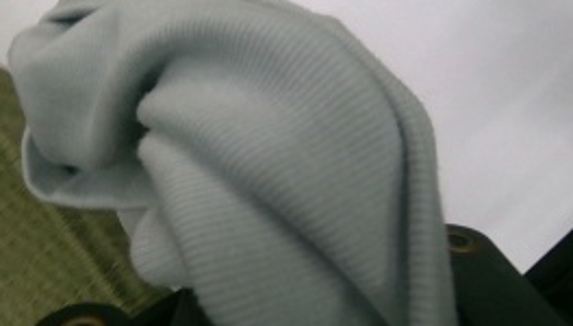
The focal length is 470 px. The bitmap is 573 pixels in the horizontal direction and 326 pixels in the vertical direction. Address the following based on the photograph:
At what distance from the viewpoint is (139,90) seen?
8.1 cm

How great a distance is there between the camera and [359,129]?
0.065 metres

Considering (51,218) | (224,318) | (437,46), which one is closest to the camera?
(224,318)

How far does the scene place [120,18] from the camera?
8.1 centimetres

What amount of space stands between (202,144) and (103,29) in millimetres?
34

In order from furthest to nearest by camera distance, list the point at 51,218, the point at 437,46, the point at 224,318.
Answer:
1. the point at 437,46
2. the point at 51,218
3. the point at 224,318

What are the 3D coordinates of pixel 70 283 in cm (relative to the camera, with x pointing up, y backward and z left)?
(-9.9, -38.6, 17.8)

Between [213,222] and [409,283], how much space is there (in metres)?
0.028

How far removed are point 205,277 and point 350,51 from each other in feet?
0.123

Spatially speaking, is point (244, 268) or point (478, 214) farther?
point (478, 214)

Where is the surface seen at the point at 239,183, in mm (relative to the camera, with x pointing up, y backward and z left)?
(-3, -66, 7)

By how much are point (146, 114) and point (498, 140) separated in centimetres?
40.4

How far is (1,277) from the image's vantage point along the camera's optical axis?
15.14 inches

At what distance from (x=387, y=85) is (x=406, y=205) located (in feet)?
0.056

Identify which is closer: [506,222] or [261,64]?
[261,64]

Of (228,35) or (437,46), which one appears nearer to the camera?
(228,35)

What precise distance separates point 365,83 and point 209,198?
0.027 m

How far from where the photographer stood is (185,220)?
66 millimetres

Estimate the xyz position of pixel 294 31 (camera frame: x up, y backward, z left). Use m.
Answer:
(0.019, -0.066, -0.001)

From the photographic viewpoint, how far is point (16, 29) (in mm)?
412

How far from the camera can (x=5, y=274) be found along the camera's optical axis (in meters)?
0.385

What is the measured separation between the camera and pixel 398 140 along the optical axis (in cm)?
6.6

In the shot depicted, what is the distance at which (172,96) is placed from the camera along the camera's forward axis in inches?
2.87
